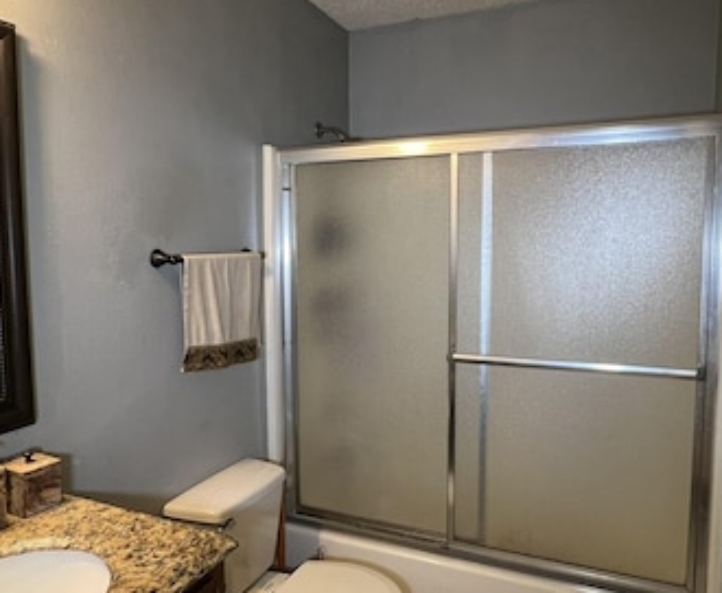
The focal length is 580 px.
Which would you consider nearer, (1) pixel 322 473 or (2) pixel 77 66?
(2) pixel 77 66

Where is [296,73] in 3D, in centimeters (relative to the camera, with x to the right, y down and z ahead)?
(-25, -90, 238)

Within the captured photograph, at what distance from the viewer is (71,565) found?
3.88 ft

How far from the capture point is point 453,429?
2100 mm

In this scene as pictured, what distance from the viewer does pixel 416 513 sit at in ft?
7.18

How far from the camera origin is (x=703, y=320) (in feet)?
5.53

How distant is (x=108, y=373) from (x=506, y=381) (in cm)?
125

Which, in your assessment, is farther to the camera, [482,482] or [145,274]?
[482,482]

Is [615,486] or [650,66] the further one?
[650,66]

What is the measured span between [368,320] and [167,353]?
0.75m

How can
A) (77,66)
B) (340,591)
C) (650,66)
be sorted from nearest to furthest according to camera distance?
(77,66) < (340,591) < (650,66)

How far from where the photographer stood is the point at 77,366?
155 centimetres

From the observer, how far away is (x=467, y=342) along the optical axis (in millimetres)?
2048

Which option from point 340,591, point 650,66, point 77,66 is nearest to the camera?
point 77,66

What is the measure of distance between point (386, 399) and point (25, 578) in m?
1.30

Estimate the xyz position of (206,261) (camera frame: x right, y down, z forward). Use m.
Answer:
(-0.48, -0.11, 1.89)

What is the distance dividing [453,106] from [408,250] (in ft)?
2.76

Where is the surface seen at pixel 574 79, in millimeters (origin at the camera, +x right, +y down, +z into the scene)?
(888, -891, 2341)

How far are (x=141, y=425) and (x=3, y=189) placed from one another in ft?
2.45

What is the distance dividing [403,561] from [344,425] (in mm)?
542

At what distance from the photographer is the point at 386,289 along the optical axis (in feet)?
7.20

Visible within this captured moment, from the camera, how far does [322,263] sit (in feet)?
7.52

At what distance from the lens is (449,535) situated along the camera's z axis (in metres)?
2.12
